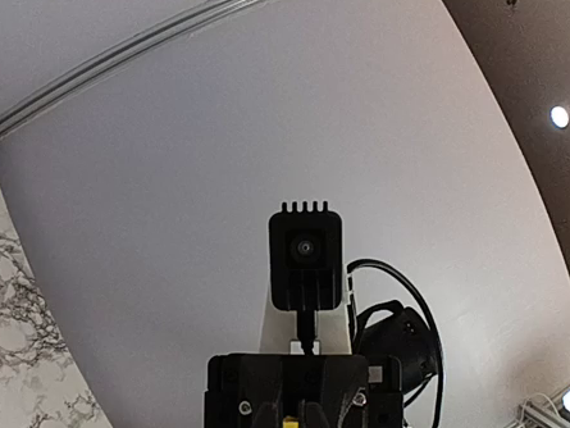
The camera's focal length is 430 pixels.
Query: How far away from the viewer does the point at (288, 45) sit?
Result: 0.766 meters.
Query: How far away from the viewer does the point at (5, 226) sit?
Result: 0.649 meters.
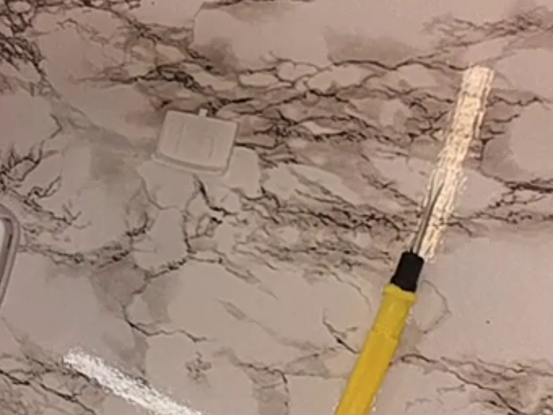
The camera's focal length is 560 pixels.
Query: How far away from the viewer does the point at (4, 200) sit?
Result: 0.379 meters.
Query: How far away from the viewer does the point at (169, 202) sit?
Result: 0.343 meters.
